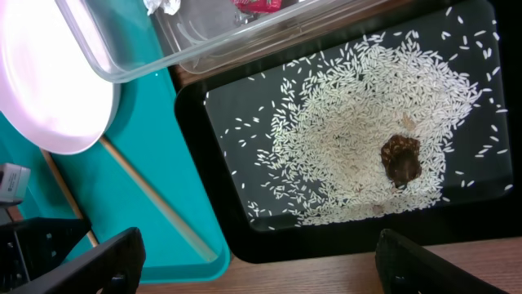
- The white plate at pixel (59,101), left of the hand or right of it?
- left
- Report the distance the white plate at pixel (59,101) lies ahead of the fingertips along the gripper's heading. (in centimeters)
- 22.8 cm
